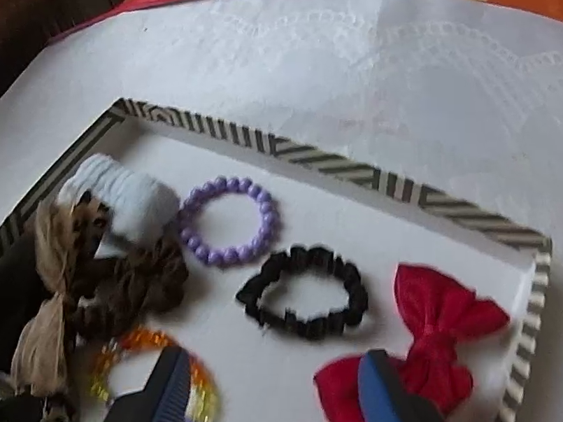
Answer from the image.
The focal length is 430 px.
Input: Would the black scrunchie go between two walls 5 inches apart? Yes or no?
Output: yes
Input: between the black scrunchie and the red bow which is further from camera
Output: The black scrunchie, it's more distant.
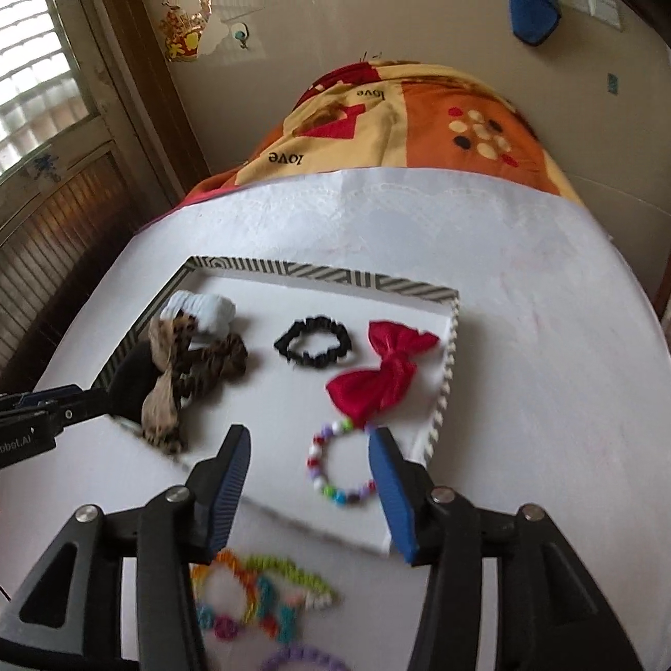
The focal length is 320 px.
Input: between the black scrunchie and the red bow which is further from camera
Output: The black scrunchie, it's more distant.
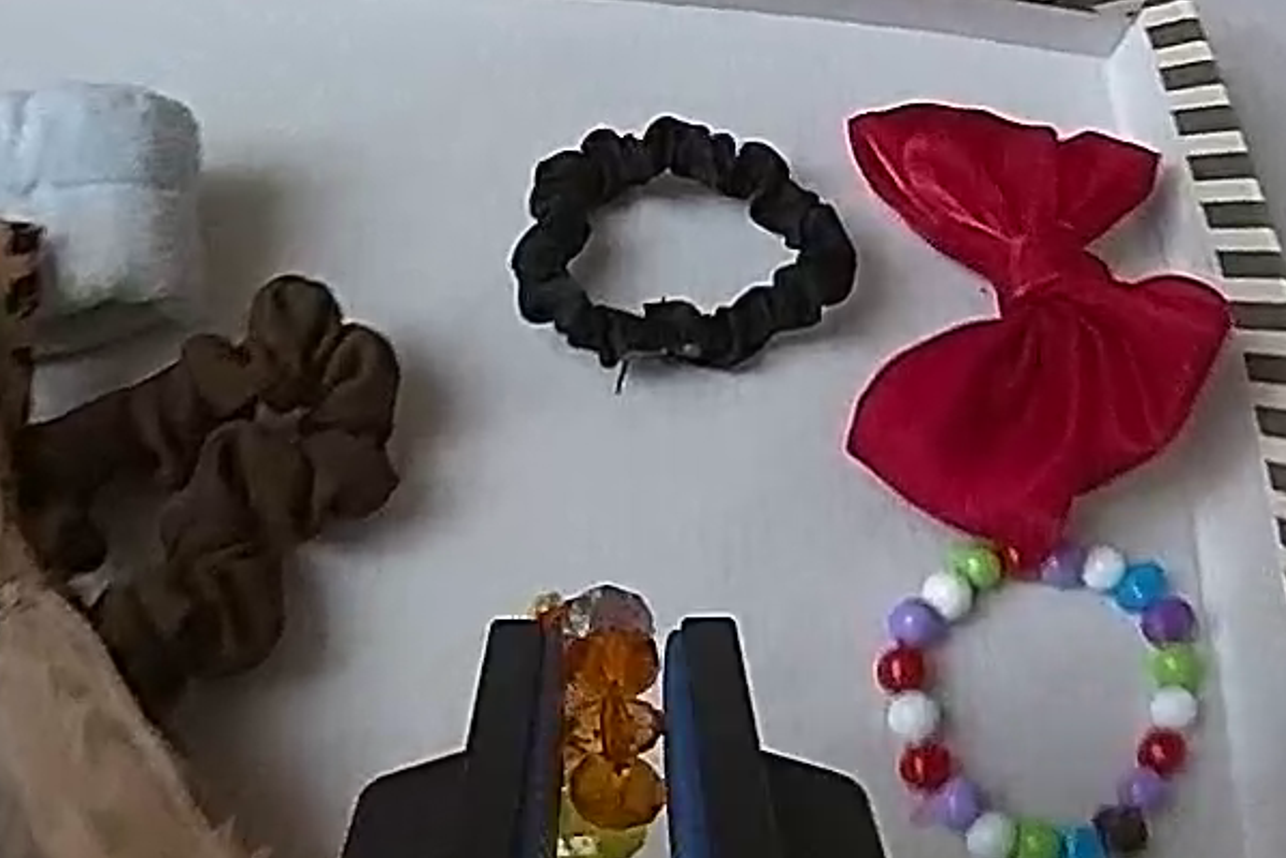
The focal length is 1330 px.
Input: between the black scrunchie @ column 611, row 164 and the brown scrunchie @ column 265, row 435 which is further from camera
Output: The black scrunchie, it's more distant.
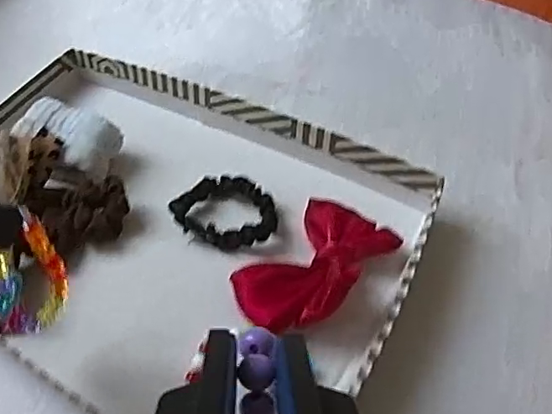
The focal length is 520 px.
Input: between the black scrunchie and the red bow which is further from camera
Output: The black scrunchie, it's more distant.
